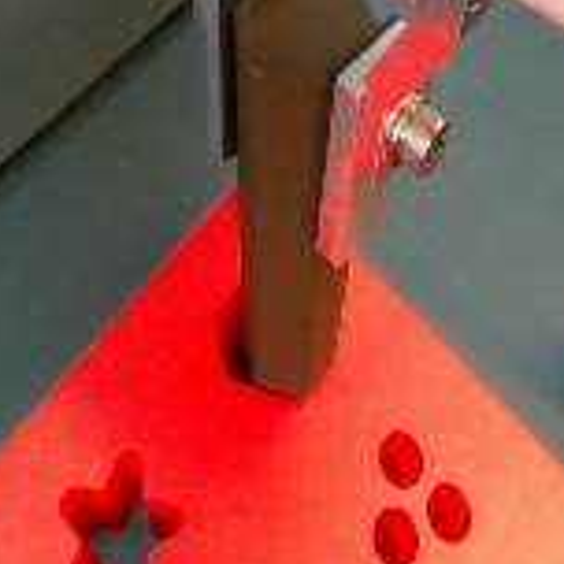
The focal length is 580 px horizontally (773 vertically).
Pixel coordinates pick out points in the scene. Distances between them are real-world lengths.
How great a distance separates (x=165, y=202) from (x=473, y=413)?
0.157 m

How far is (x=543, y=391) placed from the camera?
27.2 centimetres

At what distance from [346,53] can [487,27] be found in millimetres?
275

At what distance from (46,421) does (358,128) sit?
13.2 centimetres

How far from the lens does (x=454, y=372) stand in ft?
0.697

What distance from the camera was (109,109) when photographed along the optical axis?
0.296m

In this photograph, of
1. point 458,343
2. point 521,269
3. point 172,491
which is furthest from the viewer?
point 521,269

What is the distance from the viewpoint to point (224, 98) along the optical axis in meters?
0.133

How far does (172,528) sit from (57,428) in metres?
0.045

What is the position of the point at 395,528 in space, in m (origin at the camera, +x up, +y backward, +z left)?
(-0.062, -0.196, -0.038)

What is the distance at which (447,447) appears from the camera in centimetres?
20.2

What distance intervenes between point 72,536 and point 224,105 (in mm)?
110

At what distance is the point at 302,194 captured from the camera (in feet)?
0.438

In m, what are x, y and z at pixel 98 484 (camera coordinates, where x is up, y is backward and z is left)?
(-0.048, -0.181, 0.058)

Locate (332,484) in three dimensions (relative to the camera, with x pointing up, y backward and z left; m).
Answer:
(-0.050, -0.191, -0.016)

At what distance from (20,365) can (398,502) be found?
160 mm

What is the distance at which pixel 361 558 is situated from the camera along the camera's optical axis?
0.604 feet

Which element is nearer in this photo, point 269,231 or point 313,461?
point 269,231

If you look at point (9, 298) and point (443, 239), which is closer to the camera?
point (9, 298)

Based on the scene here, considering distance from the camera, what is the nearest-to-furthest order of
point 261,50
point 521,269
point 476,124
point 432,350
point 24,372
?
1. point 261,50
2. point 432,350
3. point 24,372
4. point 521,269
5. point 476,124

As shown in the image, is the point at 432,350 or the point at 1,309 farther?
the point at 1,309

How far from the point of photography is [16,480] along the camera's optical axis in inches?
7.00

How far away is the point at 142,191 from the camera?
281mm
